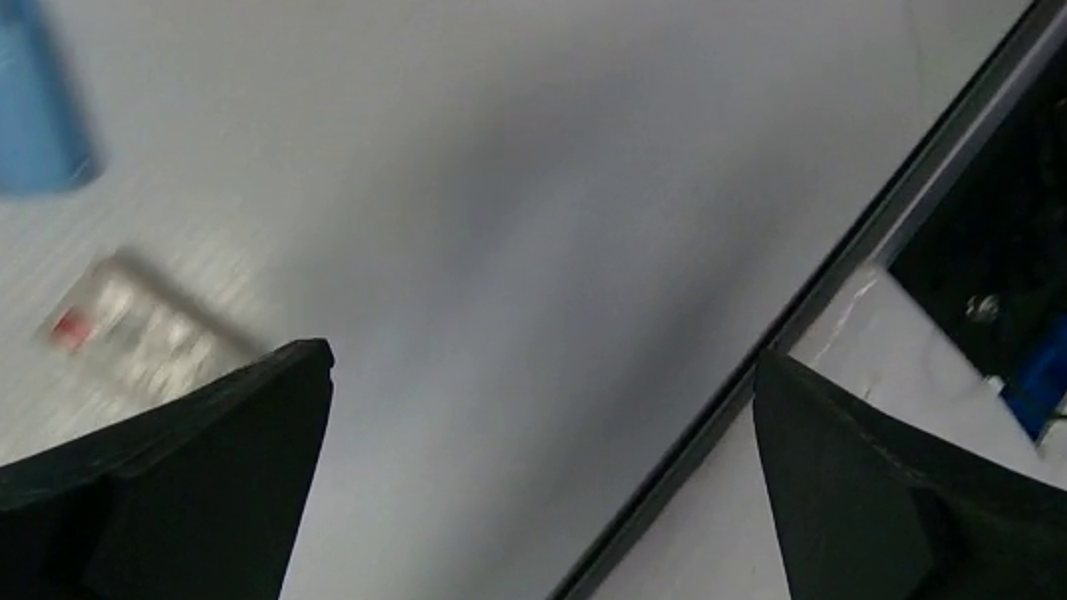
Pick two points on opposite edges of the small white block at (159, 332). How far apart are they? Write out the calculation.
Physical size ≈ 3.5 cm
Opposite edges: (119, 392), (188, 292)
Size in pixels = √((188 - 119)² + (392 - 292)²) = 121 px
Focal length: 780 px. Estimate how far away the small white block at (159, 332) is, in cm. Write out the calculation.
Distance from the camera = focal length · physical size / size in pixels = 780 · 3.5 / 121 = 22.6 cm
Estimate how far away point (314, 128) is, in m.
0.252
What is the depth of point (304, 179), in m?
0.252
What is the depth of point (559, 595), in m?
0.280
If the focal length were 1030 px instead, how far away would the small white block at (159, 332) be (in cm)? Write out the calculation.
Distance from the camera = focal length · physical size / size in pixels = 1030 · 3.5 / 121 = 29.8 cm
